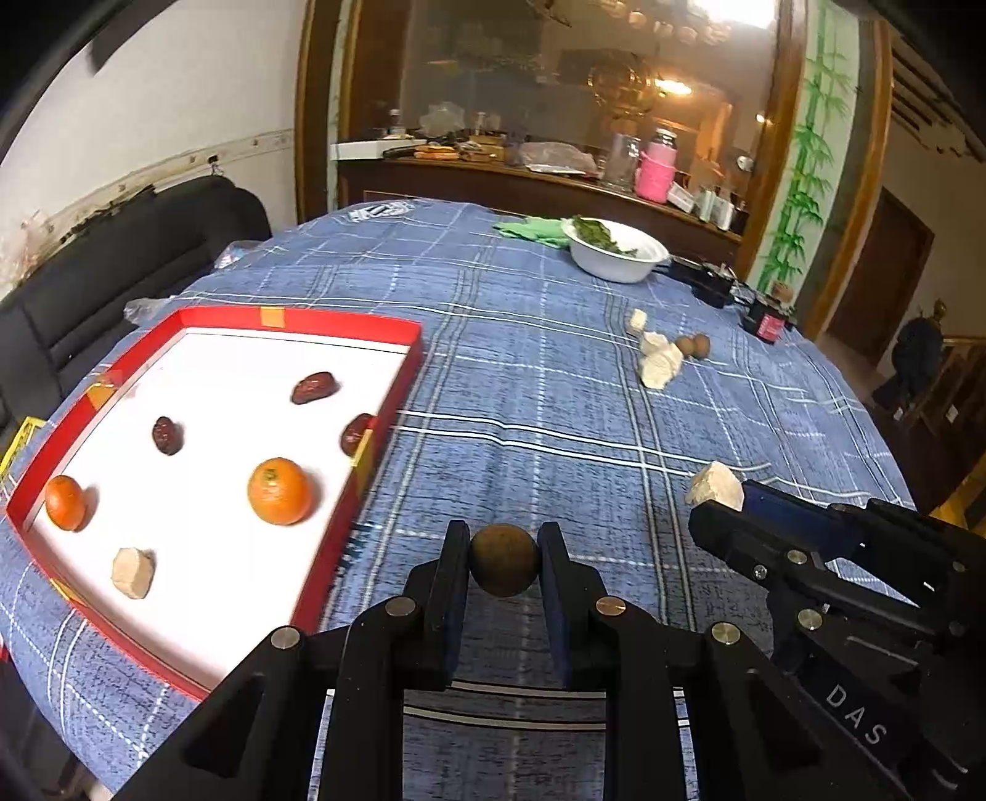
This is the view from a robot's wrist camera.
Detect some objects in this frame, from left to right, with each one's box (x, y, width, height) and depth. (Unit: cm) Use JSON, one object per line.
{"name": "white tray red border", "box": [6, 306, 417, 395], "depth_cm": 12.4}
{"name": "dried red date", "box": [291, 372, 48, 33], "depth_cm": 22.2}
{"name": "dried red date", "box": [340, 413, 34, 45], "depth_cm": 19.3}
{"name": "green cloth", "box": [493, 217, 76, 32], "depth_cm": 54.7}
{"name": "white bowl", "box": [562, 219, 107, 64], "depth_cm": 43.1}
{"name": "green leafy vegetable", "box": [572, 216, 65, 42], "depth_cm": 45.2}
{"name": "pink bottle", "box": [635, 129, 42, 74], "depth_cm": 64.3}

